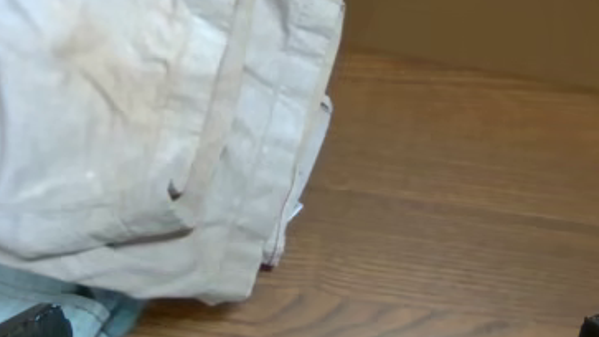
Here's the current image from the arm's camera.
Which of the two, the spot at pixel x=150, y=280 or the spot at pixel x=550, y=283, is further from the camera?
spot at pixel x=550, y=283
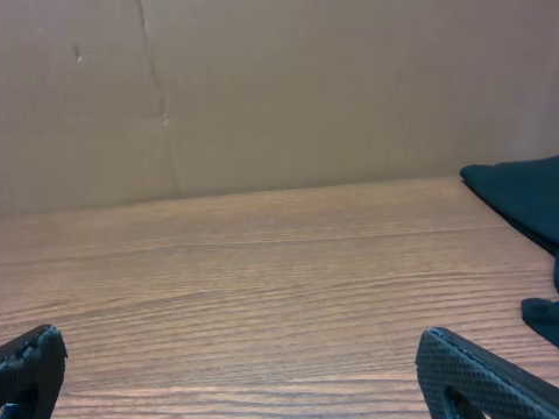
Which of the two, the spot at pixel x=324, y=241 or the spot at pixel x=439, y=140, is further from the camera?
spot at pixel x=439, y=140
